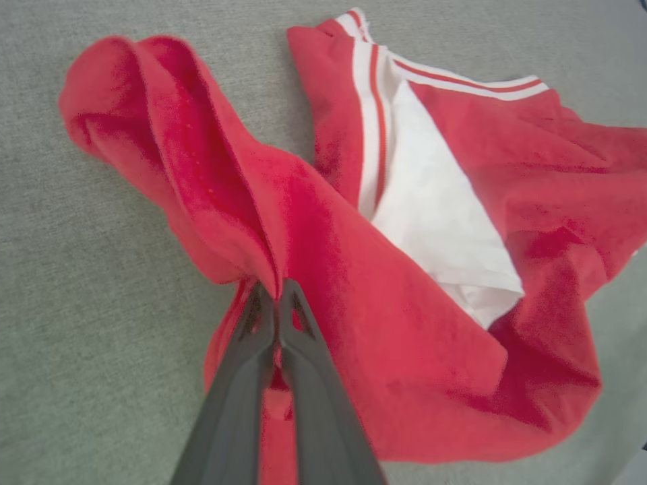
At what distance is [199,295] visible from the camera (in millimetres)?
148

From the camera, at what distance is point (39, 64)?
0.127 m

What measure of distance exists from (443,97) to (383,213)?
10.8cm

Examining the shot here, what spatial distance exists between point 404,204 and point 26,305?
17.3cm

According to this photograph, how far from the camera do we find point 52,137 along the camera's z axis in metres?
0.127

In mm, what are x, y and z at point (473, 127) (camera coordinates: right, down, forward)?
(99, -77, 230)

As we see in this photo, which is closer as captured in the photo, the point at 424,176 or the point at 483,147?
the point at 424,176

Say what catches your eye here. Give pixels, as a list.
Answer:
- garment (369, 322)

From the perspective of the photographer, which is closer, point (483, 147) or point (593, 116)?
point (483, 147)

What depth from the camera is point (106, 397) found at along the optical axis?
127mm

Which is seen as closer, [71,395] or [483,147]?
[71,395]

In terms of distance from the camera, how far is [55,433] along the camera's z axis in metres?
0.117

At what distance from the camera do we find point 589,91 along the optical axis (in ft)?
1.106

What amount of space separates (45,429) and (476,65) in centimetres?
35.2

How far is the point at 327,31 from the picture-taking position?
0.622 feet

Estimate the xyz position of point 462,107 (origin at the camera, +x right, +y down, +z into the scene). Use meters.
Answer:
(0.091, -0.089, 0.225)

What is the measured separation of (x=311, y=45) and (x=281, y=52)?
20 mm

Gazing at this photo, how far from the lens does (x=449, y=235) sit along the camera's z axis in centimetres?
17.5
